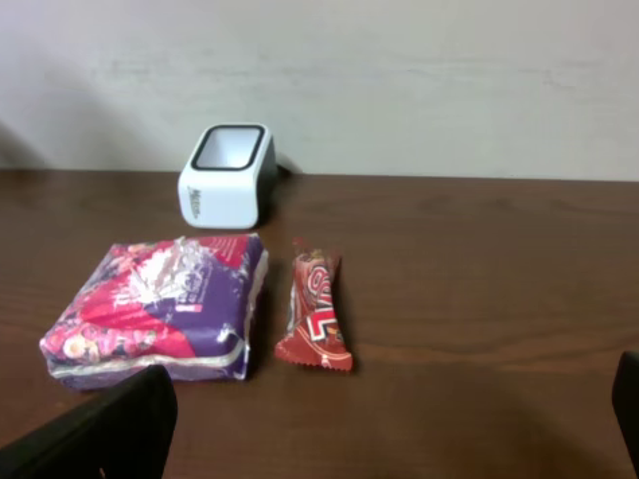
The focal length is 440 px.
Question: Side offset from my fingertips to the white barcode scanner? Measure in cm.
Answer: 16.7 centimeters left.

